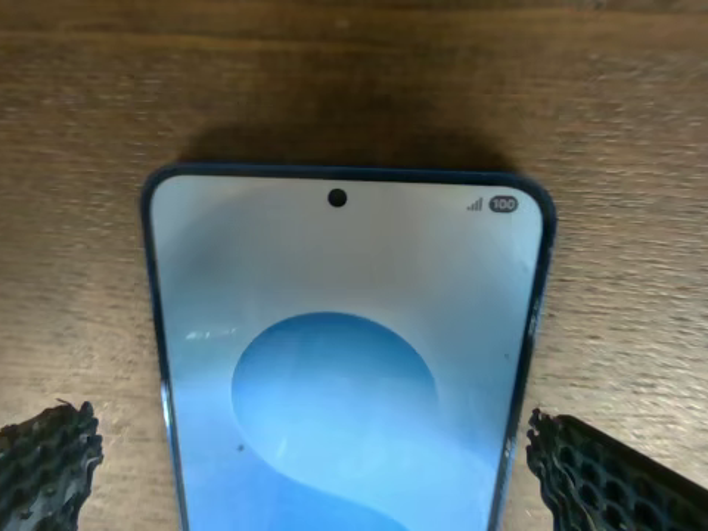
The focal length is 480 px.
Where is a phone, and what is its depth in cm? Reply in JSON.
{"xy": [347, 279], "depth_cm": 9.2}
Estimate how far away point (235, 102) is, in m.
0.092
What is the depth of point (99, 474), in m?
0.129
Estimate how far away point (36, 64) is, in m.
0.094
